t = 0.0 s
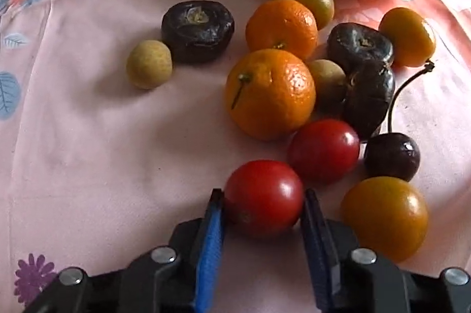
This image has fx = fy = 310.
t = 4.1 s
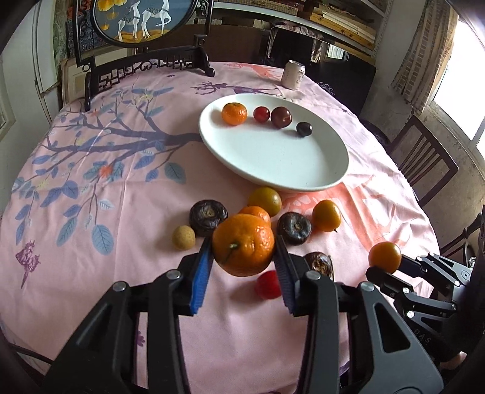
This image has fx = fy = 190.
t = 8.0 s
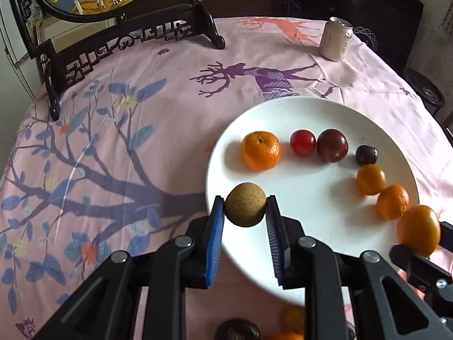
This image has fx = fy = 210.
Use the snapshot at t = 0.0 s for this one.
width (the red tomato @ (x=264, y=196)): 28 millimetres.
